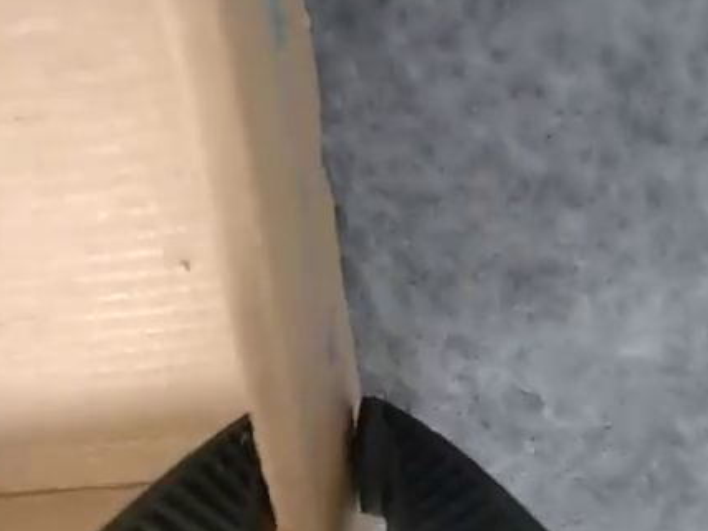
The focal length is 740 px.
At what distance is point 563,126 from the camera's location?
0.115 metres

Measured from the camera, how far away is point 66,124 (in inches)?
4.96

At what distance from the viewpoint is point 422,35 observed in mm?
112

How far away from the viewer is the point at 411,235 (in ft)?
0.411

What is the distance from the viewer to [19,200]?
0.133m

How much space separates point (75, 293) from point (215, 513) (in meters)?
0.058

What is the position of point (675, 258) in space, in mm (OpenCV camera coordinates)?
(54, -1, 123)

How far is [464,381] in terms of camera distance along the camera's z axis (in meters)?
0.137

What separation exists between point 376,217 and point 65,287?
2.34 inches

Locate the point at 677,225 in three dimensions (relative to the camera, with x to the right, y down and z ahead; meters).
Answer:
(0.053, -0.007, 0.120)

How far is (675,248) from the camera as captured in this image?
4.81 inches

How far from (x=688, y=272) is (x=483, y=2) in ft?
0.184

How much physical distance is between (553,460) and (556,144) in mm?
64

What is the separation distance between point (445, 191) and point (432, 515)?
51 millimetres

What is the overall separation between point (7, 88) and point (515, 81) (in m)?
0.080

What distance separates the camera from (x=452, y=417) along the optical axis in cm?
14.1

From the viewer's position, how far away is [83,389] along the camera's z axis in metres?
0.149

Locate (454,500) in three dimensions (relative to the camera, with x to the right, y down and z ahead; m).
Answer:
(0.014, 0.033, 0.104)
